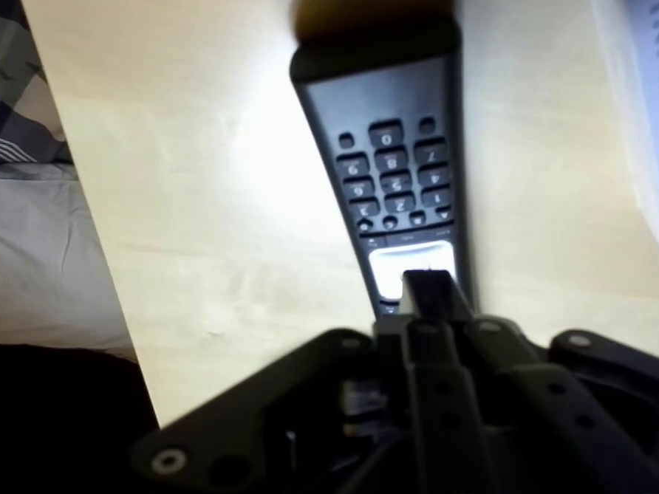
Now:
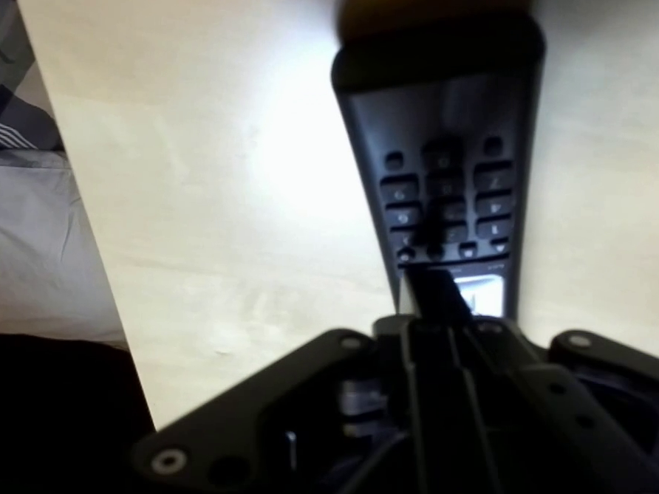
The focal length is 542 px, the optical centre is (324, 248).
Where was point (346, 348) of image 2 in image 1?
on the gripper
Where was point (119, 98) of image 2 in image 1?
[115, 97]
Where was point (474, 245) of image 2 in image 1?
[422, 213]
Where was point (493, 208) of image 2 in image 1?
[434, 179]
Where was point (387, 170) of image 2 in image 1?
[341, 148]
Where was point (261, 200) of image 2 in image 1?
[242, 185]
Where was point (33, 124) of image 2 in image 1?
[32, 138]
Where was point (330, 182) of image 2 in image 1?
[301, 166]
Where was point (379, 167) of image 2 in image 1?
[334, 147]
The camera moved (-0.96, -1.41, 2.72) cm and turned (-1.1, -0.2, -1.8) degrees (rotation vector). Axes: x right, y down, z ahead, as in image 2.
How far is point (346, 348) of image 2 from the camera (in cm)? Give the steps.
Match in image 1: it moves with the camera, so can't triangulate
Depth ≈ 11.5 cm
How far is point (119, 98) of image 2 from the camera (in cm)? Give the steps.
Match in image 1: (115, 97)
Lens distortion: small
Without the rotation = (115, 97) rotated by (1.1, 0.2, 1.8) degrees = (121, 79)
Parallax in y = 79 − 98 = -19 px
Pixels from centre = 79 − 248 = -169 px
Depth = (focal length × move down − pixels from centre × move ahead) / parallax = (542 × (-1.41) − (-169) × 2.72) / (-19) = (-764.22 − (-459.68)) / (-19) = -304.54 / (-19) = 16.0 cm
